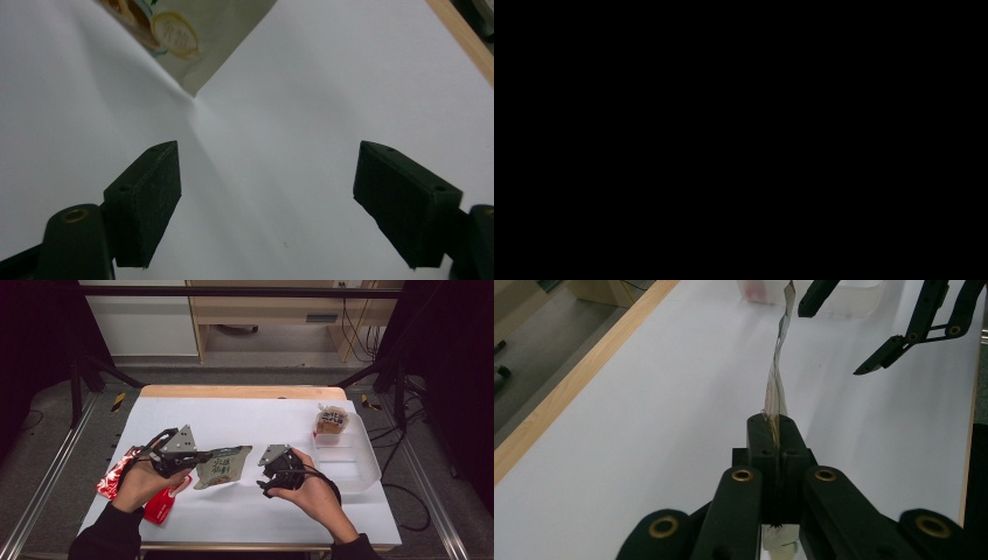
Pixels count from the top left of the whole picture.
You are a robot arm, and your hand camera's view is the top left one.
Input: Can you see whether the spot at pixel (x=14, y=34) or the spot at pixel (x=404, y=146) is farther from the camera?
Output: the spot at pixel (x=404, y=146)
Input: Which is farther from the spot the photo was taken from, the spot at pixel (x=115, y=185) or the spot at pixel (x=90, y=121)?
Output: the spot at pixel (x=90, y=121)
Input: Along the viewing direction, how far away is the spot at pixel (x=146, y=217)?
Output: 0.069 m
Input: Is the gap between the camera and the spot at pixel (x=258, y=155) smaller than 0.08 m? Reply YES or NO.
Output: NO
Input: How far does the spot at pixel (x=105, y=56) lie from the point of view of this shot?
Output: 0.198 m
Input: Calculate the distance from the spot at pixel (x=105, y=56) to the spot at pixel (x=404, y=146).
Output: 0.279 m
